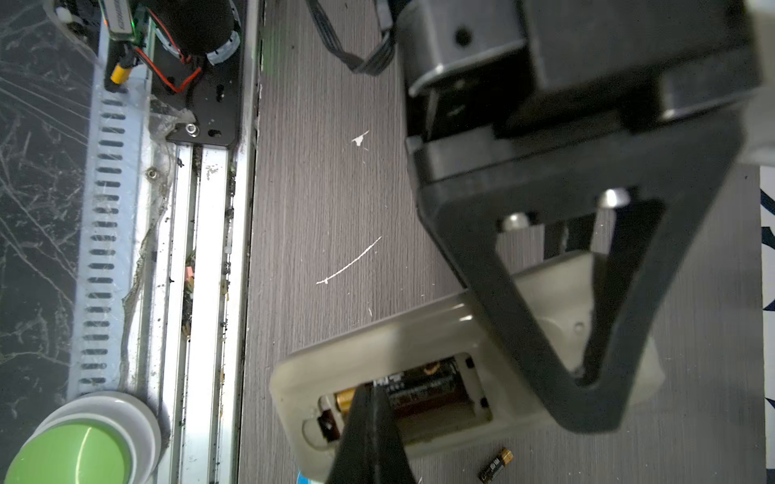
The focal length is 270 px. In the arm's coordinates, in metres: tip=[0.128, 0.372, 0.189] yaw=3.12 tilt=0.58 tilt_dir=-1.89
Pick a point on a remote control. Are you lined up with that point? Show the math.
Remote control: at (419, 335)
Going straight down, the gripper lands at: (333, 315)
Error right in the picture: about 0.017 m
Error up in the picture: about 0.021 m (as if seen from straight overhead; perspective puts the point's pixel below the landing spot)
Picture right, in the arm's axes = (cos(yaw), sin(yaw)) = (cos(3.12), sin(3.12)) = (-1.000, 0.022)
Picture up, in the arm's axes = (-sin(yaw), cos(yaw)) = (-0.022, -1.000)
Move = error right * picture right + error up * picture up = 0.017 * (-1.000, 0.022) + 0.021 * (-0.022, -1.000) = (-0.017, -0.021) m
Target = tip + move = (0.128, 0.372) + (-0.017, -0.021) = (0.111, 0.351) m
Distance to move = sqrt((-0.017)^2 + (-0.021)^2) = 0.027 m
Lined up (within 0.02 m)? 0.027 >= 0.02, so no
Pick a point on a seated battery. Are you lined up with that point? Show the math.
Seated battery: at (423, 389)
Going straight down, the gripper lands at: (333, 315)
Error right in the picture: about 0.019 m
Error up in the picture: about 0.003 m
Picture right, in the arm's axes = (cos(yaw), sin(yaw)) = (cos(3.12), sin(3.12)) = (-1.000, 0.022)
Picture up, in the arm's axes = (-sin(yaw), cos(yaw)) = (-0.022, -1.000)
Move = error right * picture right + error up * picture up = 0.019 * (-1.000, 0.022) + 0.003 * (-0.022, -1.000) = (-0.019, -0.003) m
Target = tip + move = (0.128, 0.372) + (-0.019, -0.003) = (0.109, 0.369) m
Distance to move = sqrt((-0.019)^2 + (-0.003)^2) = 0.019 m
Lined up (within 0.02 m)? 0.019 < 0.02, so yes
